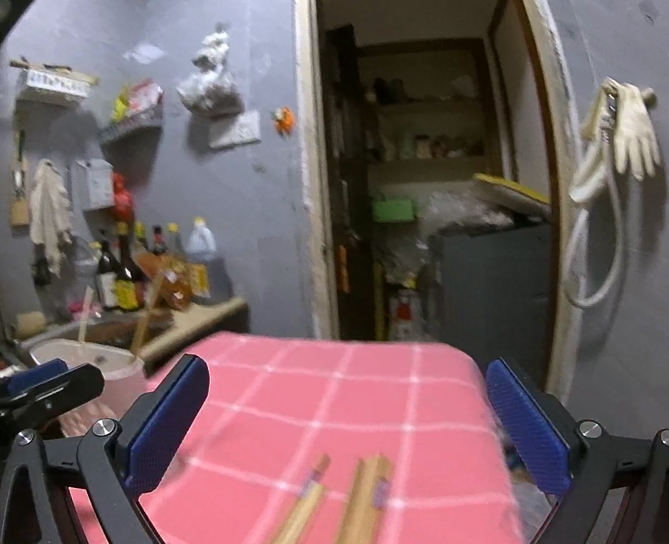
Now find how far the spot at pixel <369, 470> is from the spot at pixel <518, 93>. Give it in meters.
About 1.807 meters.
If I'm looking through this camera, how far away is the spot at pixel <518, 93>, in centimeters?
135.0 centimeters or so.
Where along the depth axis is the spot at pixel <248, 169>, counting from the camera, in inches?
The camera is 35.7 inches from the spot at pixel <248, 169>.
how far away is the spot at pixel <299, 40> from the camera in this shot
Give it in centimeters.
79.8 centimeters or so.
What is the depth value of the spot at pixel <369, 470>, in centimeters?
It's about 27.6 centimeters away.
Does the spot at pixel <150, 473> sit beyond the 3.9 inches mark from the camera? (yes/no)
No
